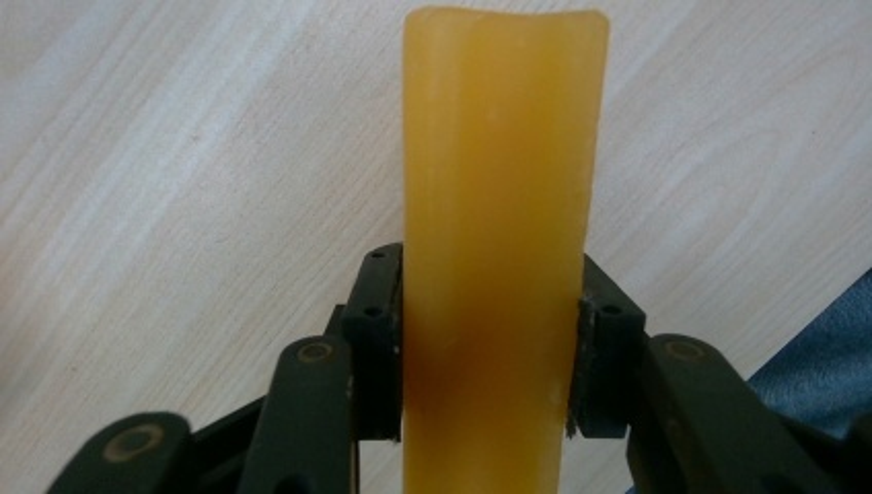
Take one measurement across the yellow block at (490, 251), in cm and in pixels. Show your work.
Real size ≈ 3.0 cm
Opposite edges: (406, 251), (580, 251)
Size in pixels = 580 − 406 = 174 px
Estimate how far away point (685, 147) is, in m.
0.143
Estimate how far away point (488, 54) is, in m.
0.064
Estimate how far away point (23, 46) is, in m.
0.121
